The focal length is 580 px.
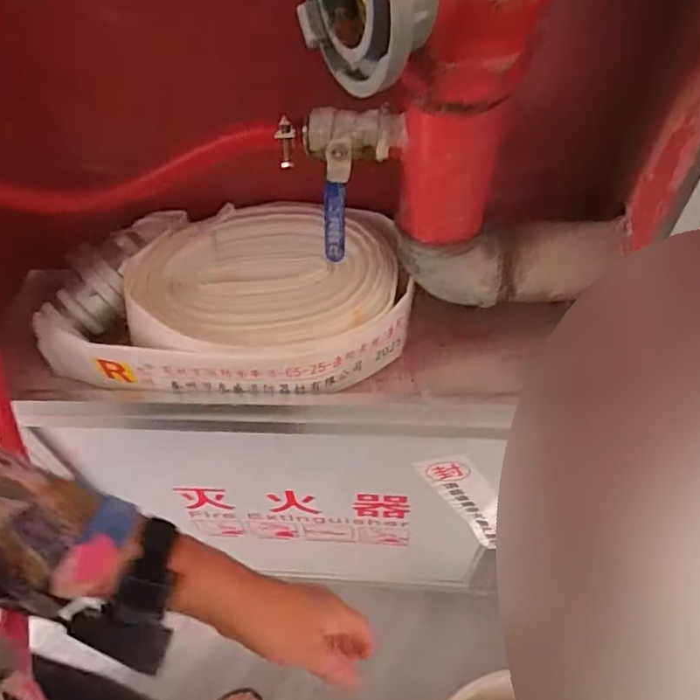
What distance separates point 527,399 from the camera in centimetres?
72.5

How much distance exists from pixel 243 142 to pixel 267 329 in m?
0.17

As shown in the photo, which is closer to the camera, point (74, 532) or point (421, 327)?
point (74, 532)

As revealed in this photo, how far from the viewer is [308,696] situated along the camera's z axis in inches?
41.88

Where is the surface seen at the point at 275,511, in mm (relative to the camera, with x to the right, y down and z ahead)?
(-115, 251, 853)

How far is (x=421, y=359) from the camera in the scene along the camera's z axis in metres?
0.67

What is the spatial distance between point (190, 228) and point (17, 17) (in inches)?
9.91

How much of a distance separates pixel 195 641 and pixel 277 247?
87.4 centimetres

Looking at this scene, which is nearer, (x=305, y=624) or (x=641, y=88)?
(x=305, y=624)

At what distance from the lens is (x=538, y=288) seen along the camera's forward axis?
567 millimetres

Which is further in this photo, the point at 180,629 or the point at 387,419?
the point at 180,629

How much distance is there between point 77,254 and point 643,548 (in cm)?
78.8

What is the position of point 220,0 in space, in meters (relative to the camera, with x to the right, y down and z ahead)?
(-0.085, -0.222, 0.397)

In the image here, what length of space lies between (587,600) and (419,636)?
1.376 ft

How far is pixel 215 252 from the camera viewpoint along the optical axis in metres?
0.63

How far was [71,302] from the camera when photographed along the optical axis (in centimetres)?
63.7

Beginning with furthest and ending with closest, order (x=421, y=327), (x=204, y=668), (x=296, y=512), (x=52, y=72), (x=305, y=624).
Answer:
(x=204, y=668), (x=296, y=512), (x=421, y=327), (x=52, y=72), (x=305, y=624)

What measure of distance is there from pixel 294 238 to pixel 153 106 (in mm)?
192

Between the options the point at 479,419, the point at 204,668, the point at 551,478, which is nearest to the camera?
the point at 479,419

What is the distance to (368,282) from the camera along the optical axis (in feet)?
1.95

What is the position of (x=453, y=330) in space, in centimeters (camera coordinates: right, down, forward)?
(11.7, -1.7, 67.0)

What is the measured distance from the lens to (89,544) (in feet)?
1.10

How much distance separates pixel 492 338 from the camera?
67.3 centimetres
